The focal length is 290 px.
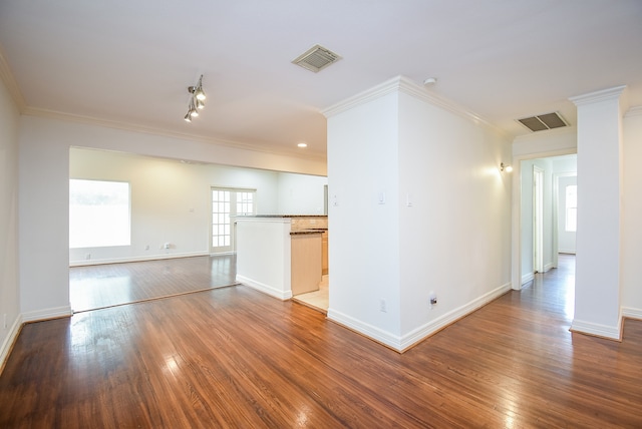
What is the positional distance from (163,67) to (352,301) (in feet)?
9.07

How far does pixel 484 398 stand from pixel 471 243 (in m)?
2.02

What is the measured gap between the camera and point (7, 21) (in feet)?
5.91

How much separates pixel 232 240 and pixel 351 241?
22.2 feet

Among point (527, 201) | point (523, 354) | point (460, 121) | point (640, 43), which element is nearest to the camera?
point (640, 43)

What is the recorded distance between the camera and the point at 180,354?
2527 millimetres

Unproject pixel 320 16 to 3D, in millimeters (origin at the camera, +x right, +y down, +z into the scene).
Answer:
(-3, -1190, 1747)

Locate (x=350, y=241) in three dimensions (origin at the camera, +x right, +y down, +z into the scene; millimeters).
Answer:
(314, 282, 3090)

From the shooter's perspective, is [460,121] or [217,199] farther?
[217,199]

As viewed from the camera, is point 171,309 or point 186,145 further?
point 186,145

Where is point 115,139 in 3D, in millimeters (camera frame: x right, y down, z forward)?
(-2700, -983, 3828)

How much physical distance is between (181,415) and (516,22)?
3183 millimetres

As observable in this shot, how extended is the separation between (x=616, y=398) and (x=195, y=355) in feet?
10.2

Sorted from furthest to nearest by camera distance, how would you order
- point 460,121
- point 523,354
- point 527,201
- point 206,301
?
point 527,201
point 206,301
point 460,121
point 523,354

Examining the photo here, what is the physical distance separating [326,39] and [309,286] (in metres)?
3.35

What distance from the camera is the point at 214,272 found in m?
6.08

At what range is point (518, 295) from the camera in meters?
4.26

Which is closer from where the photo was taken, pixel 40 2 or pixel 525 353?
pixel 40 2

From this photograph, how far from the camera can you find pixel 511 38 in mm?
1978

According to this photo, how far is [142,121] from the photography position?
3.76m

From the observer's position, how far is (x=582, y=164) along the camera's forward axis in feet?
9.87

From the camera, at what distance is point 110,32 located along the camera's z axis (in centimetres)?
192

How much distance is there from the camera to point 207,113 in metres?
3.47
